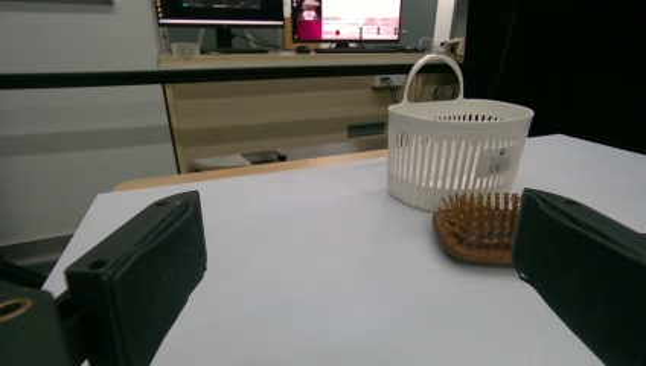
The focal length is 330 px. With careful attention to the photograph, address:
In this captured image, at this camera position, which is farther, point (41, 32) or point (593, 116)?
point (593, 116)

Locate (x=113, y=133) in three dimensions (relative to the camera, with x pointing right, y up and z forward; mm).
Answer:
(-799, 187, 1253)

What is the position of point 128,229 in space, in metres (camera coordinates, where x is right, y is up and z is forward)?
(-0.041, -0.010, 0.069)

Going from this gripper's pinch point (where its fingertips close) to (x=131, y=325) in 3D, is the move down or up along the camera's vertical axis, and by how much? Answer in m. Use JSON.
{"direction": "down", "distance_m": 0.020}

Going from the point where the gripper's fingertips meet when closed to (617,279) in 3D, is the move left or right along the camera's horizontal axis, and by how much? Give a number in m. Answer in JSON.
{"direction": "right", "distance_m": 0.045}

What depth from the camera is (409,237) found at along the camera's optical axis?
0.310 m

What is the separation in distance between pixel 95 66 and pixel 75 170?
0.401 m

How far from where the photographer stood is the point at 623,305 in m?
0.061

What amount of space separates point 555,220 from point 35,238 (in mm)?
1697

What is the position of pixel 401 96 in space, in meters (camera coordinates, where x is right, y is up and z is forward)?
(0.400, 0.433, 1.668)

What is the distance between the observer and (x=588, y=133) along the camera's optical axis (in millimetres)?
1340

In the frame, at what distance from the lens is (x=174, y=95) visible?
1.310 meters

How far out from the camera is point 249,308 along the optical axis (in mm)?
223

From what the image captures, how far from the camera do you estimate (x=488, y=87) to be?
144.0 centimetres

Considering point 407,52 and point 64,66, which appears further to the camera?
point 407,52

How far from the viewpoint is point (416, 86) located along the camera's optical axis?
168.9 cm

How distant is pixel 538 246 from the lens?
0.080 metres

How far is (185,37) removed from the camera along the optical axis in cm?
197.7

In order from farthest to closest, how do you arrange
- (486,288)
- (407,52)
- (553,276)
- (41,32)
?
(407,52)
(41,32)
(486,288)
(553,276)

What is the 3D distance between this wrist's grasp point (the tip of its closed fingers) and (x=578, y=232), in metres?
0.061

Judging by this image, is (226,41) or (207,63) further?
(226,41)

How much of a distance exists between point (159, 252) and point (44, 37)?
140.7 centimetres

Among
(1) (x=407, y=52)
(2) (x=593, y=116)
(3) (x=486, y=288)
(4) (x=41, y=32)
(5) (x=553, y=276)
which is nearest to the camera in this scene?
(5) (x=553, y=276)

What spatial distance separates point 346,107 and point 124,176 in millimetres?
1013

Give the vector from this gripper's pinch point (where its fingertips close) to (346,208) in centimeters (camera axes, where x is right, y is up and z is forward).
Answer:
(1.6, -2.2, 25.0)

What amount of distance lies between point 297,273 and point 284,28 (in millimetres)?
1736

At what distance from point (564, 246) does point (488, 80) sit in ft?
5.203
